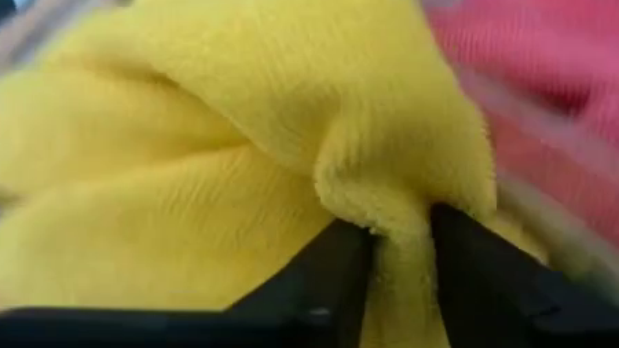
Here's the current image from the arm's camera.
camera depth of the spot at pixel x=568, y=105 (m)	0.119
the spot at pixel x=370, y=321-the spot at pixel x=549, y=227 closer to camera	spot at pixel x=370, y=321
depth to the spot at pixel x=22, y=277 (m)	0.105
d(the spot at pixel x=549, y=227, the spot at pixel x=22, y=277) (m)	0.134
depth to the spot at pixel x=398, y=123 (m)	0.080
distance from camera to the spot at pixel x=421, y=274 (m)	0.091
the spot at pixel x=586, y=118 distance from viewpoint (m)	0.115
